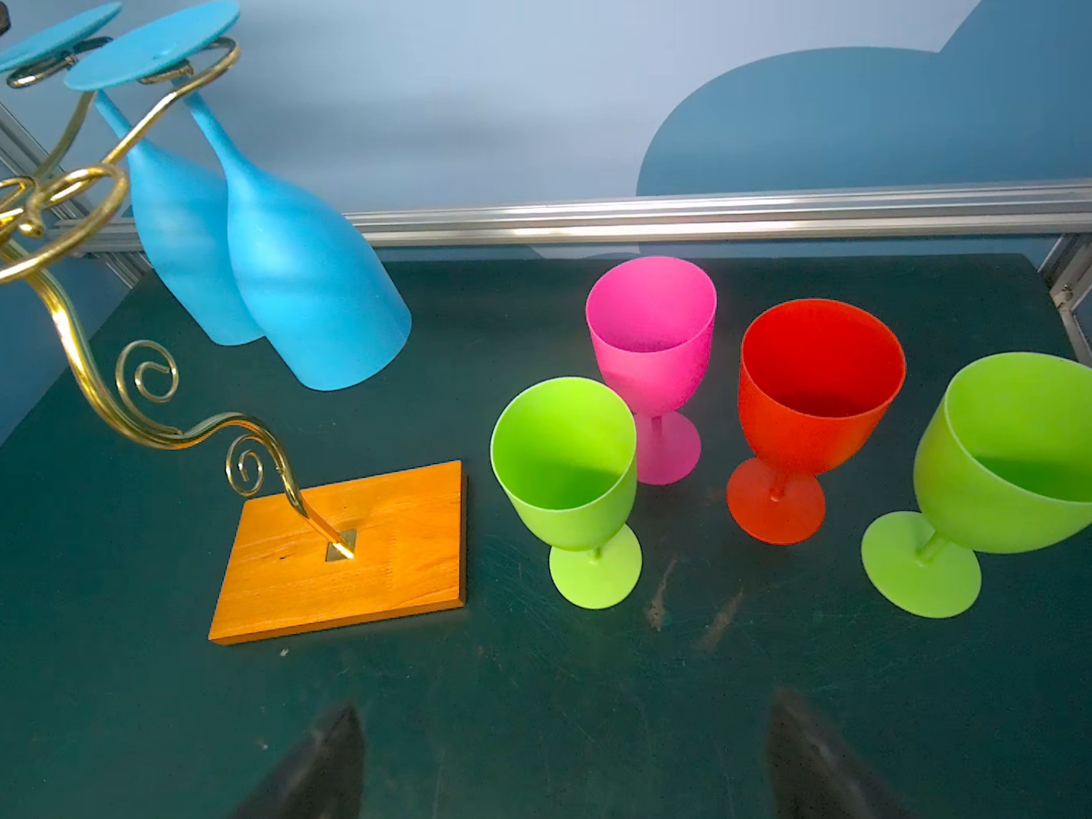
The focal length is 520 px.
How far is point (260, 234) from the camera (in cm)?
27.2
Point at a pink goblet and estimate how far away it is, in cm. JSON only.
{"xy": [650, 304], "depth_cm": 38.1}
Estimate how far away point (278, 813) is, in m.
0.069
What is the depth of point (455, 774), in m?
0.360
